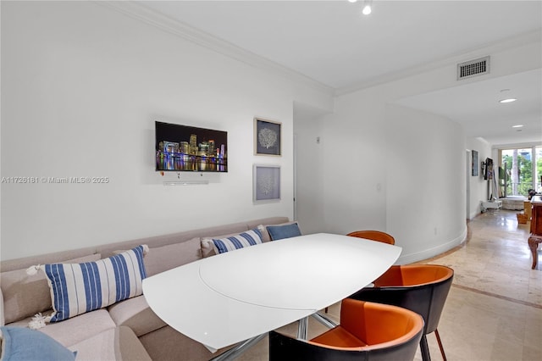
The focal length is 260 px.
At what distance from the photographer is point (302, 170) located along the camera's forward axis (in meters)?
4.74

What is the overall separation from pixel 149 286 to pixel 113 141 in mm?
1303

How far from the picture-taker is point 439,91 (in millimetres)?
3264

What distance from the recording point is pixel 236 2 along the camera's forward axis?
213cm

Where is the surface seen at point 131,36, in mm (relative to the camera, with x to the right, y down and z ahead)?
(-1188, -1224, 2236)

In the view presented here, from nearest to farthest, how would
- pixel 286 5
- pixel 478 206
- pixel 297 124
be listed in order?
pixel 286 5 → pixel 297 124 → pixel 478 206

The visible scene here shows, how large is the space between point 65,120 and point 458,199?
6.19 metres

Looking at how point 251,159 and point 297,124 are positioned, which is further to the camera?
point 297,124

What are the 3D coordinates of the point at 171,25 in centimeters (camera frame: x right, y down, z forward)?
(-91, -142, 240)

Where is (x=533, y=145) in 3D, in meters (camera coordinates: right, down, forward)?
(8.70, -1.16, 8.68)

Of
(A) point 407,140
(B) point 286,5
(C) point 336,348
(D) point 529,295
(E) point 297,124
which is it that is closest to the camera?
(C) point 336,348

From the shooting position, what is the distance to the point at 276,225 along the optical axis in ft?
9.48

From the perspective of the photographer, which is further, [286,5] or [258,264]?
[286,5]

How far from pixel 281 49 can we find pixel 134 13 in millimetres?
1457

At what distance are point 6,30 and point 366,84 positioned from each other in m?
3.82

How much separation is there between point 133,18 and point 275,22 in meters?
1.23

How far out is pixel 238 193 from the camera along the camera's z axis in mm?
3027

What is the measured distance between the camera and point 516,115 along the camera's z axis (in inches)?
177

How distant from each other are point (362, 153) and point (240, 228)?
7.38 feet

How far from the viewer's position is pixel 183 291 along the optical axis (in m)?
1.34

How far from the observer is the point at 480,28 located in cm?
246

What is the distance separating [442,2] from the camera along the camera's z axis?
2.12 meters
